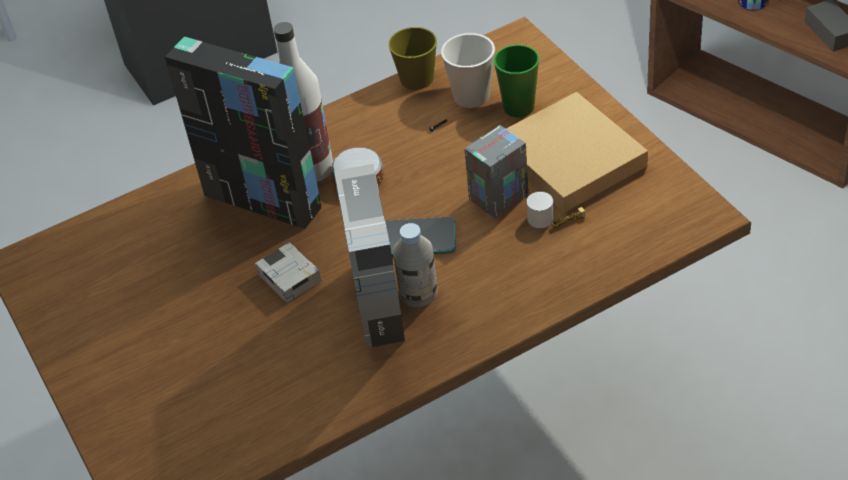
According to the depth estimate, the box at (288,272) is 2.18 meters from the camera.
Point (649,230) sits 2.21 meters from the camera.
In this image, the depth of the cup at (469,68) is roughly 2.37 meters.
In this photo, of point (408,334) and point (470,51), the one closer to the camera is point (408,334).
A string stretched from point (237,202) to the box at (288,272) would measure 0.21 meters.
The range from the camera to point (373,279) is 1.99 meters.
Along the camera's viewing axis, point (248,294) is 2.19 meters out.
